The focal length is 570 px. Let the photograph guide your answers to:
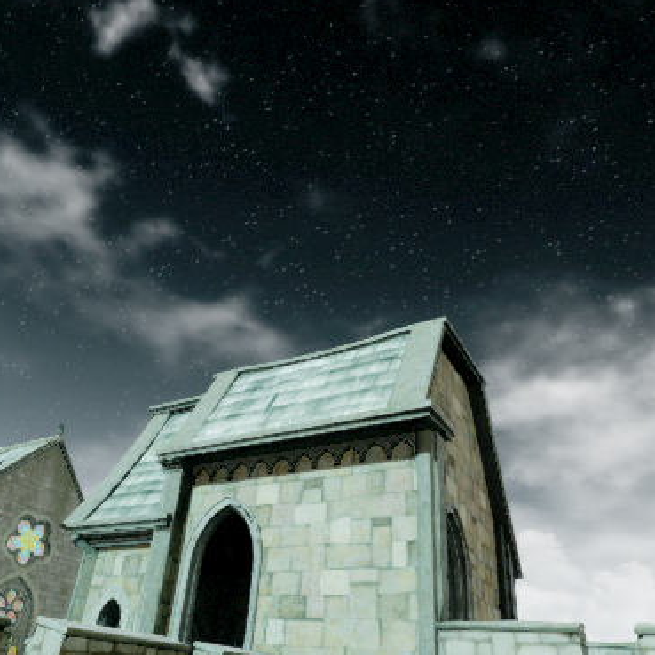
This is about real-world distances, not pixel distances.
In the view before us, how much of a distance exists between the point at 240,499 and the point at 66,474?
123ft

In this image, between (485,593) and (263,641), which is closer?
(263,641)

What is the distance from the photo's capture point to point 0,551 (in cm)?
3737

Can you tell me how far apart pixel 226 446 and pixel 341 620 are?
452 centimetres

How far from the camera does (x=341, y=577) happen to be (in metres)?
10.2

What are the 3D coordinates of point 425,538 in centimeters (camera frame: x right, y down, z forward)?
(172, 383, 976)

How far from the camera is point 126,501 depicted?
14.0 m

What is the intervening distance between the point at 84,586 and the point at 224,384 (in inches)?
242

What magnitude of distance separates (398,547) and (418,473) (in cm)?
142

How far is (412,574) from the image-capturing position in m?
9.58

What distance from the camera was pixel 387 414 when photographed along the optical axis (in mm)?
10751

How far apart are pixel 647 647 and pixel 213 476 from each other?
8976 mm

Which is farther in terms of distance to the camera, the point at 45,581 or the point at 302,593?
the point at 45,581

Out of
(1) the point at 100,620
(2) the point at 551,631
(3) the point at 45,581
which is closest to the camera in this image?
(2) the point at 551,631

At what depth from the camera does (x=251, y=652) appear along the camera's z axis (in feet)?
30.8

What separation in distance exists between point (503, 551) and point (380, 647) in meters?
6.13

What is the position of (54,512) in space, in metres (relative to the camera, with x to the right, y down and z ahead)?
(-21.27, 14.66, 41.74)

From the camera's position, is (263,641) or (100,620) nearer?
(263,641)

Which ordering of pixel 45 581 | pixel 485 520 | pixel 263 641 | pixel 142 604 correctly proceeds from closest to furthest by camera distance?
pixel 263 641 → pixel 142 604 → pixel 485 520 → pixel 45 581

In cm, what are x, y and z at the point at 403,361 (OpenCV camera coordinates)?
(161, 85, 1224)

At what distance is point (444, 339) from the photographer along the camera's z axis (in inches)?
528

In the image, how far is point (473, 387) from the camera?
49.7 feet

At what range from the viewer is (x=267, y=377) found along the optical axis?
14711 mm
